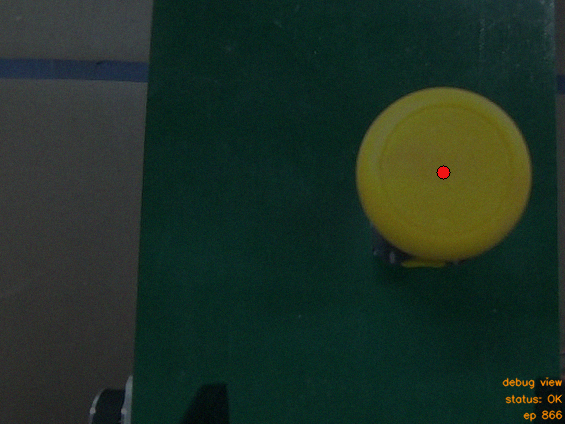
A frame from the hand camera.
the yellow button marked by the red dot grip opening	5 centimetres
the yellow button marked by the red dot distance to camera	13 centimetres
